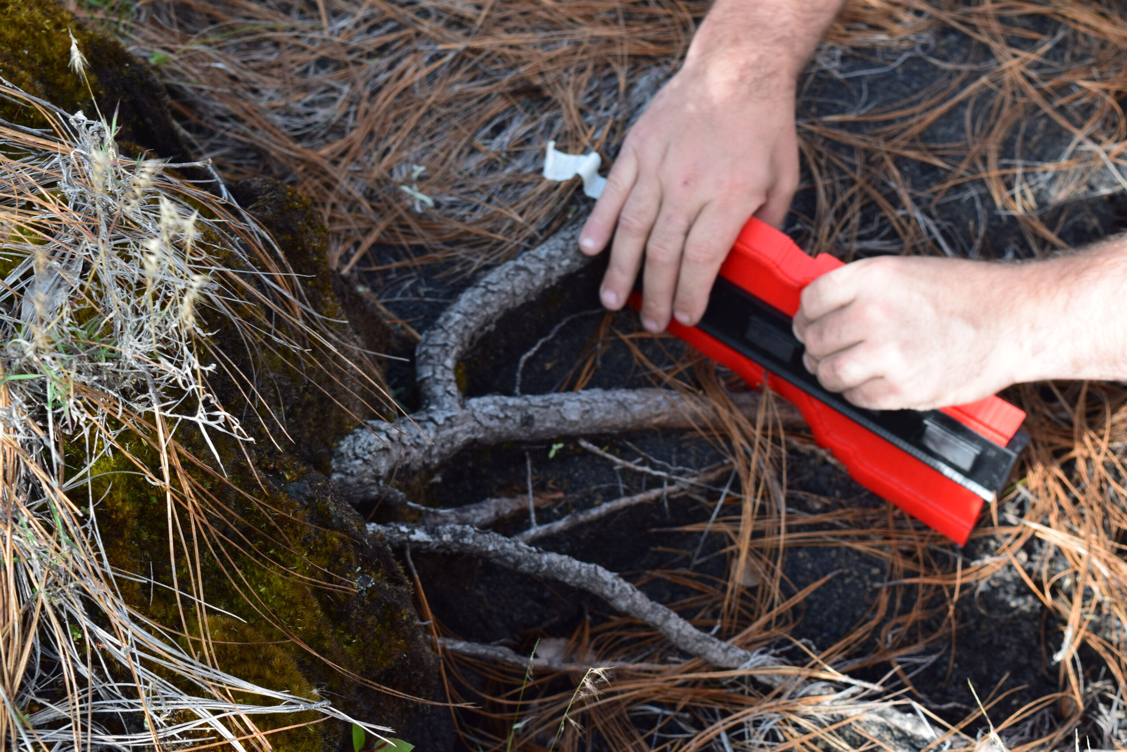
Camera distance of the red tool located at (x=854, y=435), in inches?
around 21.4 inches

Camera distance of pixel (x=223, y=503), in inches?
around 13.5 inches

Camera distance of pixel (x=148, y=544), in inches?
around 13.1 inches

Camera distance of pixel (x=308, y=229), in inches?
around 16.8 inches

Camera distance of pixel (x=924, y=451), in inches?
around 20.5 inches

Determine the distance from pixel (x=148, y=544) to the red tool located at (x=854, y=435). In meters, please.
around 0.405 meters

